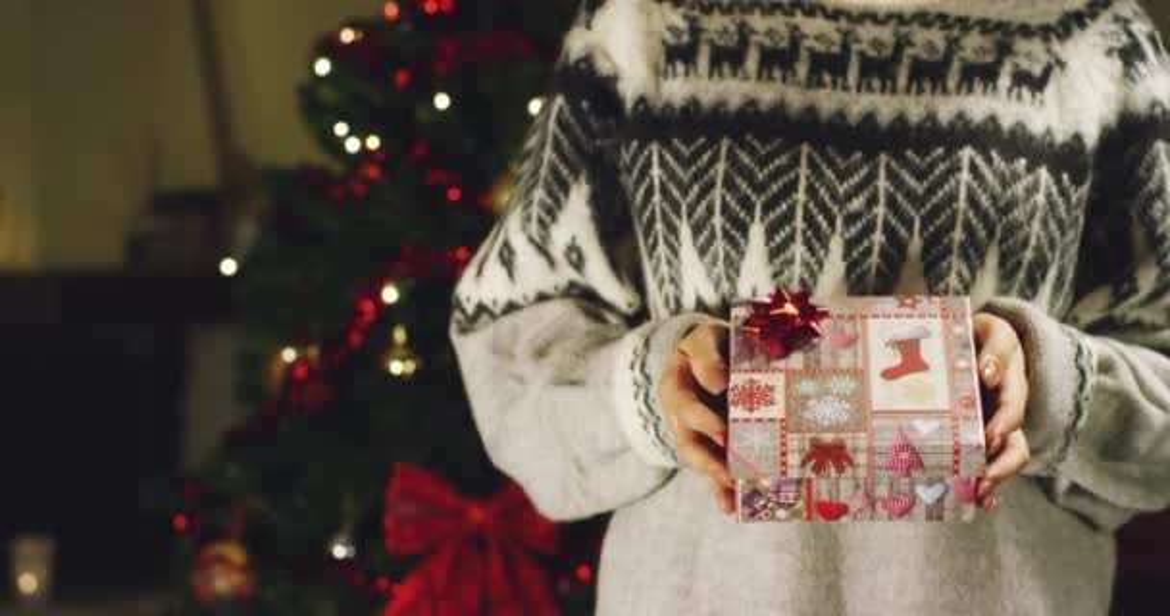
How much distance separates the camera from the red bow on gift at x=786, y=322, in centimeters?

142.0

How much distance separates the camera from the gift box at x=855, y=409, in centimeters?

139.1

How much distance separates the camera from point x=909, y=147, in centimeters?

157.1

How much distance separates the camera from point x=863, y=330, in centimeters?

142.6

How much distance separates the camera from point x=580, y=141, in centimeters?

164.2

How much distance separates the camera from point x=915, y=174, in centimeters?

156.8

